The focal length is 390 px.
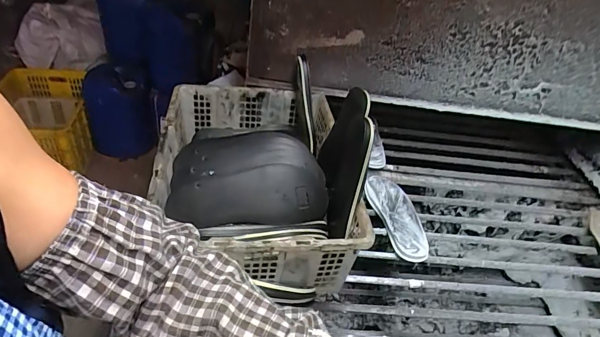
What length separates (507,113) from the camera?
1007 mm

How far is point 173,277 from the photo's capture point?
1.106 feet

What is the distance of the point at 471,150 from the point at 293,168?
79.3 centimetres

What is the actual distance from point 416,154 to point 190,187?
76.4cm

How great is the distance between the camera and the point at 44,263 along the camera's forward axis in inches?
10.04

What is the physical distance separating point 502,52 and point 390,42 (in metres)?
0.27

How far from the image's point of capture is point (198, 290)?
1.114ft

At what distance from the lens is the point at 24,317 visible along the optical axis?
224 mm

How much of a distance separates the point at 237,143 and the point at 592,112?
3.020 ft

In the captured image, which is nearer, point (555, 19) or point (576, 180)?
point (555, 19)

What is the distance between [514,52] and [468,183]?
1.280 ft

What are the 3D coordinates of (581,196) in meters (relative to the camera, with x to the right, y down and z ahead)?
(0.833, 0.084, 1.155)

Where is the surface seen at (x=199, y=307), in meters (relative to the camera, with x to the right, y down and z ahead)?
(-0.085, 0.117, 0.330)

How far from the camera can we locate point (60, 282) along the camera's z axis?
0.27 m

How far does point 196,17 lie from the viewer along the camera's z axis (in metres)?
1.91

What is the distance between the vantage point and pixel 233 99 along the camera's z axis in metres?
0.94

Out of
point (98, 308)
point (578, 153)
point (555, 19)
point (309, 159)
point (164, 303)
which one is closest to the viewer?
point (98, 308)

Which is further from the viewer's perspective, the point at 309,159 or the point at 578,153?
the point at 578,153

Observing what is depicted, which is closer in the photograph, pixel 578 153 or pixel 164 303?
pixel 164 303

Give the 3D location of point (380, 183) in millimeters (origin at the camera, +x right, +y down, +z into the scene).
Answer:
(204, 38, 992)

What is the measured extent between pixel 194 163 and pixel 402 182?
606 millimetres

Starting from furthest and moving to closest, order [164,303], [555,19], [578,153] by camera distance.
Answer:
[578,153] → [555,19] → [164,303]

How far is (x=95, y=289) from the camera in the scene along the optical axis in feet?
0.91
